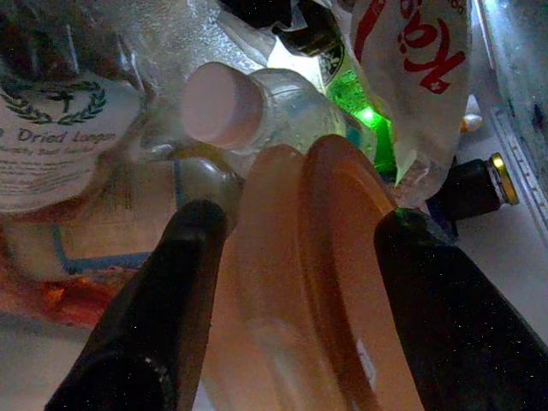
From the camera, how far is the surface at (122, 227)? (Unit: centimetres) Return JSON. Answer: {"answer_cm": 21.2}
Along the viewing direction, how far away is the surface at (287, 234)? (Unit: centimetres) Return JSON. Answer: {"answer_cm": 9.3}
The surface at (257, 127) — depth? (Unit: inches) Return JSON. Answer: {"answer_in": 5.1}
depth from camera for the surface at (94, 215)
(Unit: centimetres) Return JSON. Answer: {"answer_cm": 20.5}
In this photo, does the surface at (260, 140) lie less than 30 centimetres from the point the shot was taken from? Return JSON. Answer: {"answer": true}
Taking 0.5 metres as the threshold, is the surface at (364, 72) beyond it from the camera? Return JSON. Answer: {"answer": false}
